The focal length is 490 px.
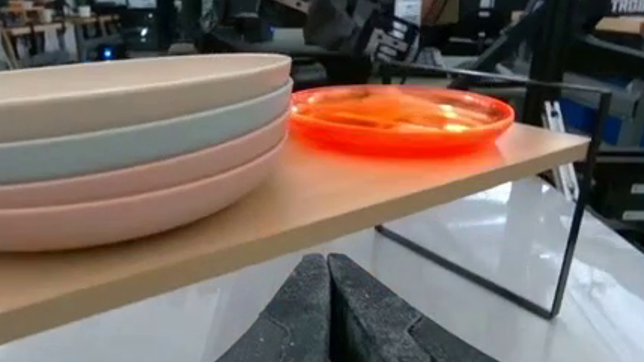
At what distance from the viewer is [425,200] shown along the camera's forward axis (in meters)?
0.256

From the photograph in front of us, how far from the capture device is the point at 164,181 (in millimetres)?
164

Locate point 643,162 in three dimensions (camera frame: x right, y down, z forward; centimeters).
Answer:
(47.6, -2.6, 76.2)

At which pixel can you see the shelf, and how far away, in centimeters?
(324, 202), 23.4 centimeters

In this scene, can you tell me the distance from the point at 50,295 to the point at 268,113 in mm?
105

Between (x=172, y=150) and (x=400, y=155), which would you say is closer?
(x=172, y=150)

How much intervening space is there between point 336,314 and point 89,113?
0.104 m

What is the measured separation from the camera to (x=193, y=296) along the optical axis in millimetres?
412

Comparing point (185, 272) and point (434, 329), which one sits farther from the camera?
point (185, 272)

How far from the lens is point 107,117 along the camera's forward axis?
0.147 meters

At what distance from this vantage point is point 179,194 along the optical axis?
170 mm

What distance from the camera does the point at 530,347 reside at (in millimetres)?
364

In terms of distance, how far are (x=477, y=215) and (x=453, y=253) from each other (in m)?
0.106

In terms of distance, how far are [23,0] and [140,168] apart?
469.1 centimetres

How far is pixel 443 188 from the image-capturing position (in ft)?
0.862

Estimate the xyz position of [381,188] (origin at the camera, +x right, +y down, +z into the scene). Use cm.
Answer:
(3.0, 0.4, 25.3)

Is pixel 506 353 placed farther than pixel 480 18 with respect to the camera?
No

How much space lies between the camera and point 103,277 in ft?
0.534
